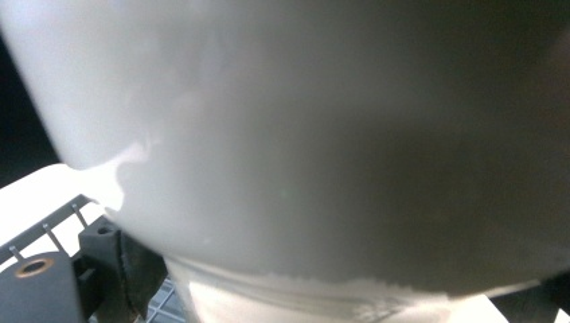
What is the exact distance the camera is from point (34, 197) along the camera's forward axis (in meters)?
0.379

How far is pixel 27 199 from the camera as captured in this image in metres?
0.375

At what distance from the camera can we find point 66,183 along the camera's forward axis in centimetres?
40.8

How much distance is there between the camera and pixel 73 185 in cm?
40.7
